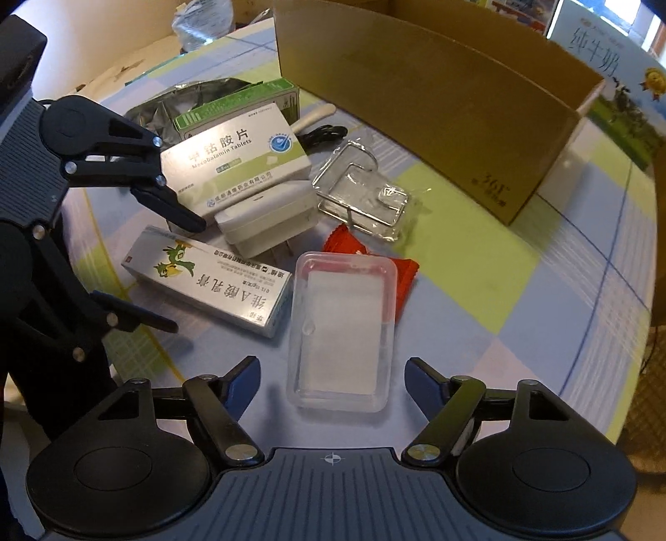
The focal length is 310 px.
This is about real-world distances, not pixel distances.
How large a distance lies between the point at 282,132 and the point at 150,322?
174 millimetres

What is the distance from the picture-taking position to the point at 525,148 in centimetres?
17.4

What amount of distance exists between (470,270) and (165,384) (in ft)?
0.78

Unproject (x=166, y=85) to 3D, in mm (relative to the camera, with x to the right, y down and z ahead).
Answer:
(-254, -309, 353)

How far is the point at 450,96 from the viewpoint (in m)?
0.20

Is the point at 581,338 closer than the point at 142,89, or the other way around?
the point at 581,338

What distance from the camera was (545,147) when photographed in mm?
159

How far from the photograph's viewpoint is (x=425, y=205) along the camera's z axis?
0.818 ft

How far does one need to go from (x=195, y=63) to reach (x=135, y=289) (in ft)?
1.36

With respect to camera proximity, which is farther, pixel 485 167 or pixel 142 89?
pixel 142 89

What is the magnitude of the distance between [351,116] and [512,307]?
9.81 inches

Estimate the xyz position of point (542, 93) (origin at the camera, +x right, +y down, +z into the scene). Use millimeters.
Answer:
(131, -122, 133)

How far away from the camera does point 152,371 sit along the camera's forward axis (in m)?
0.19

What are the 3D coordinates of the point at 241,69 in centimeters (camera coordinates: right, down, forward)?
(-13.1, -31.5, 35.8)

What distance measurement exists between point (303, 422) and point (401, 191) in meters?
0.17

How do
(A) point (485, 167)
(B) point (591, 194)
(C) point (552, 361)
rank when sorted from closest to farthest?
(C) point (552, 361) < (A) point (485, 167) < (B) point (591, 194)

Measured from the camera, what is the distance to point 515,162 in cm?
19.0

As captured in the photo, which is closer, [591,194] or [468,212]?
[468,212]

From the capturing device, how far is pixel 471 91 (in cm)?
17.6

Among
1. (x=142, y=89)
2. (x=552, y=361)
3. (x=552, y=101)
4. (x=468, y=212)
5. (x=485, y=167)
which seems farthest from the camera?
(x=142, y=89)

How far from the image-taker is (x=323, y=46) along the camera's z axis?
250 millimetres

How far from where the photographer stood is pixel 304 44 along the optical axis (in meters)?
0.26

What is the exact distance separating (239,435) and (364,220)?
18.3 cm
